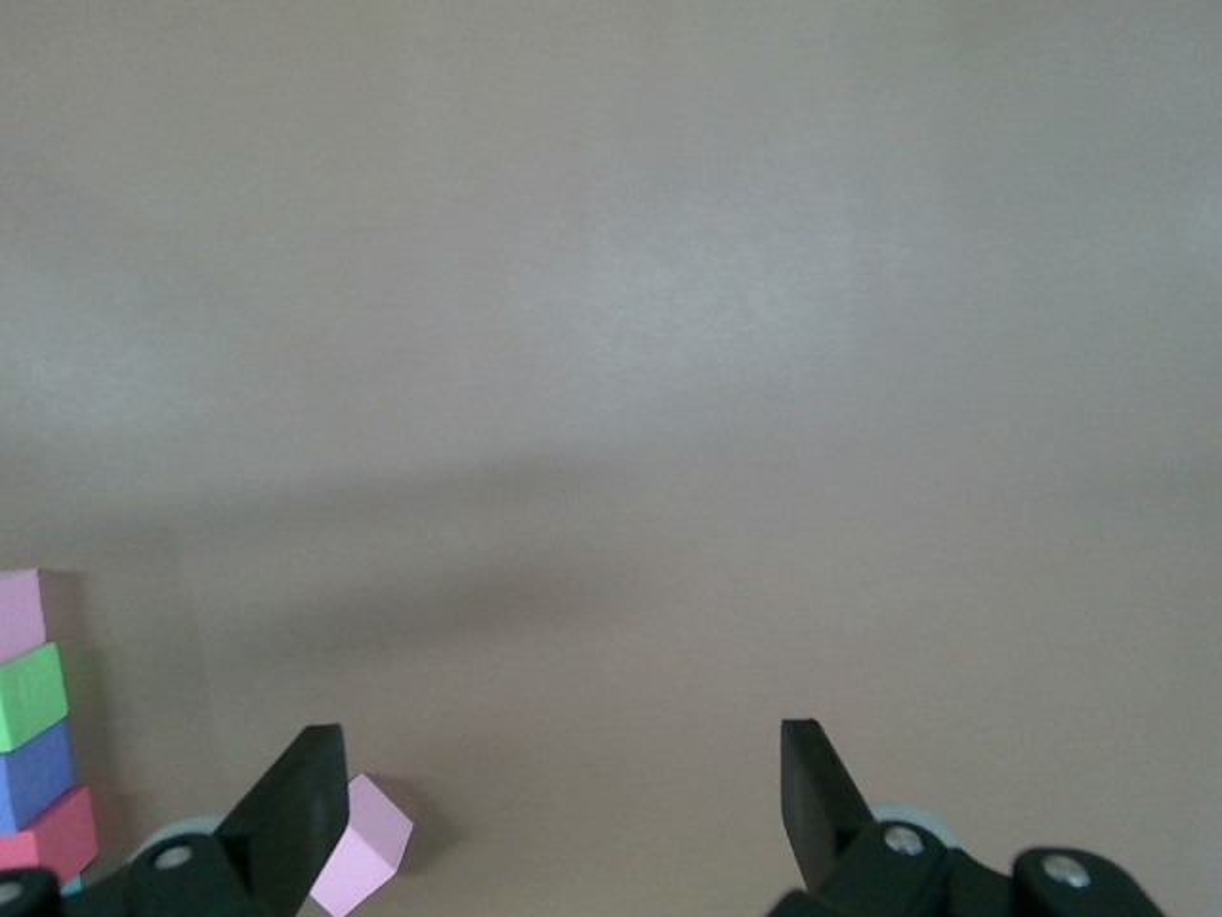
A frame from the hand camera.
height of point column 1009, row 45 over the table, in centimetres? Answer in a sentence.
Its height is 0.0 cm.
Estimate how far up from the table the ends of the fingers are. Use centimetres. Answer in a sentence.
The drop is 41.4 cm.
